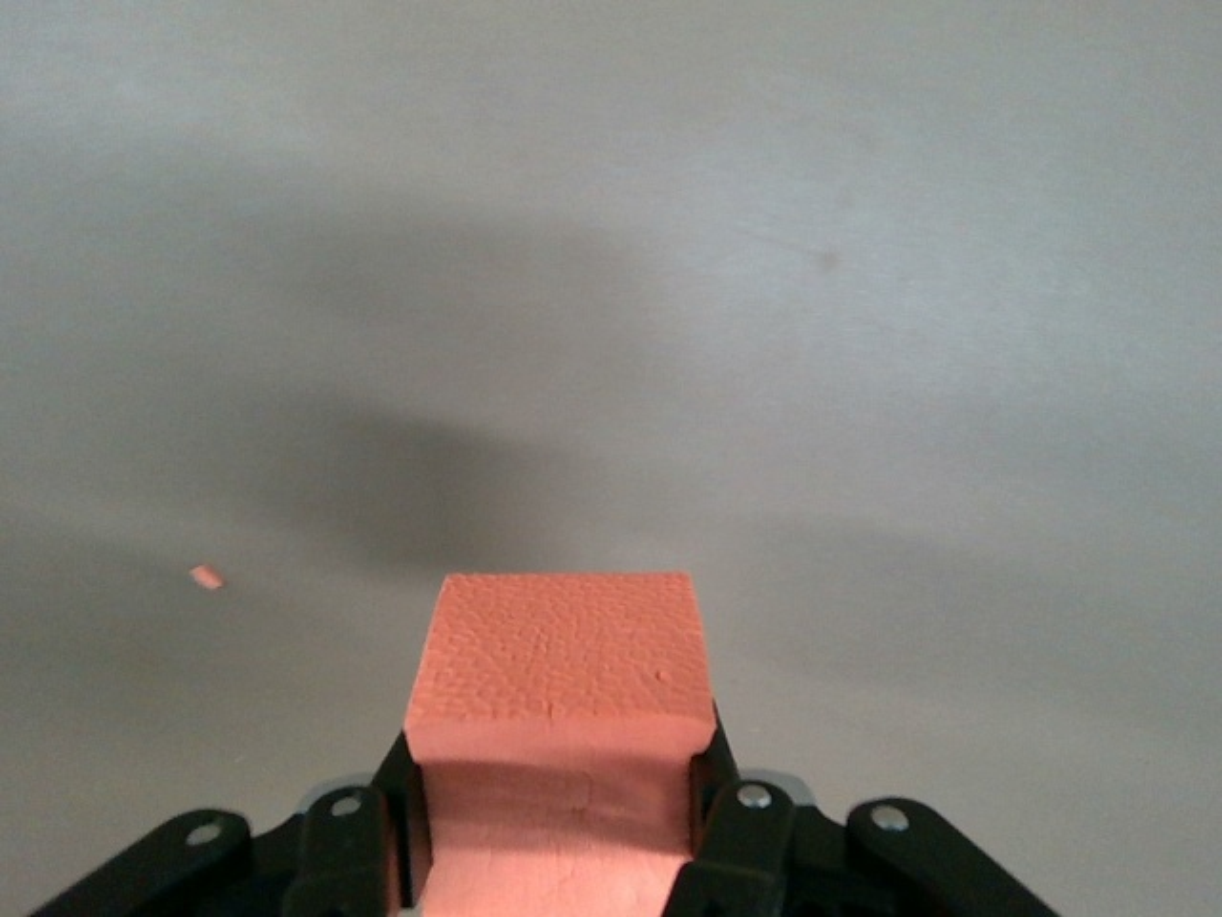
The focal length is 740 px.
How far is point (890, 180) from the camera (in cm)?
28.4
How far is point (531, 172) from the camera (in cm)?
28.4
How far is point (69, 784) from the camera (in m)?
0.36
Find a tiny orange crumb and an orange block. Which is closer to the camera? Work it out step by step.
Tiny orange crumb: pixel (205, 574), depth: about 33.2 cm
Orange block: pixel (558, 725), depth: about 13.0 cm
Depths: 13.0 < 33.2
Answer: orange block
